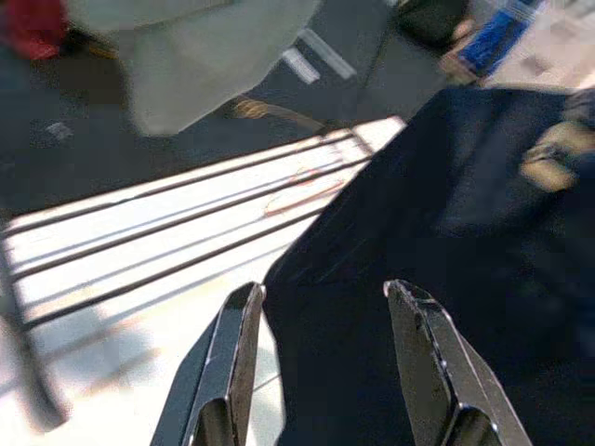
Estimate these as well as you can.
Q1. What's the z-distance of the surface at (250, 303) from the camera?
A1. Approx. 9.5 cm

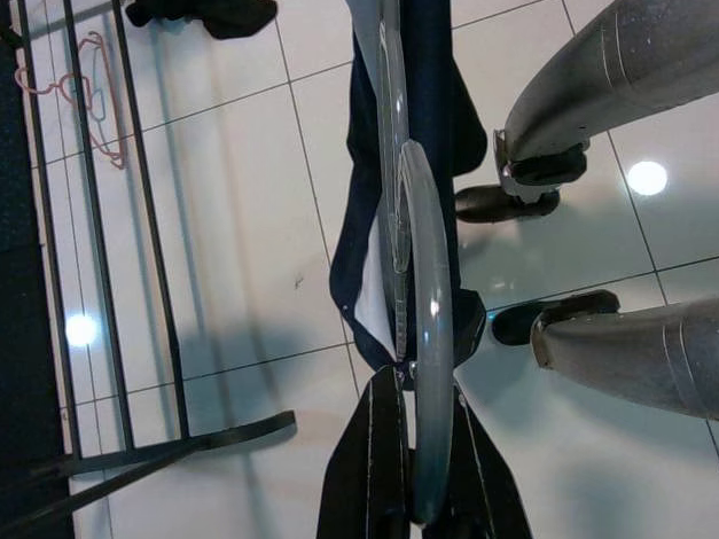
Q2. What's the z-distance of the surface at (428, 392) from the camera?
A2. Approx. 6.7 cm

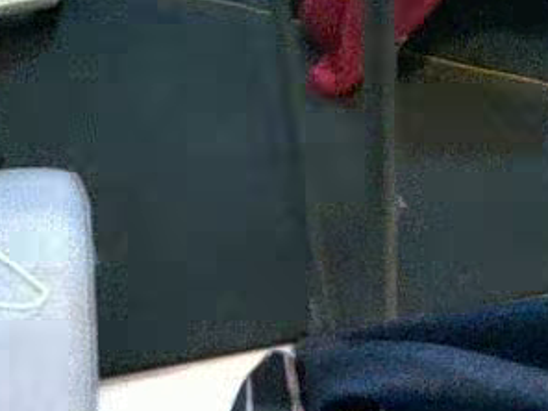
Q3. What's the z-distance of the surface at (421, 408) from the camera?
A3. Approx. 8.6 cm

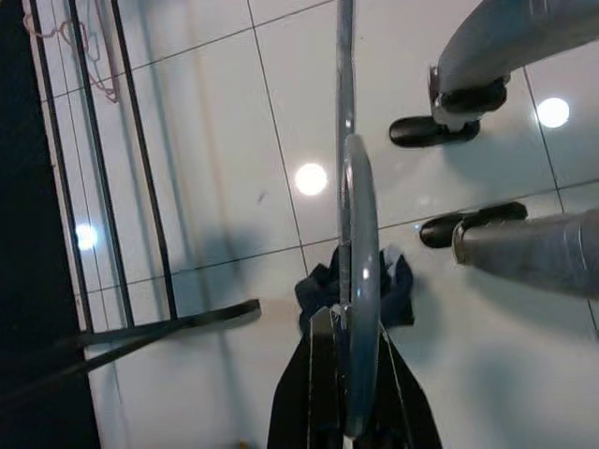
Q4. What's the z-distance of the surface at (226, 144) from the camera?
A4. Approx. 92.2 cm

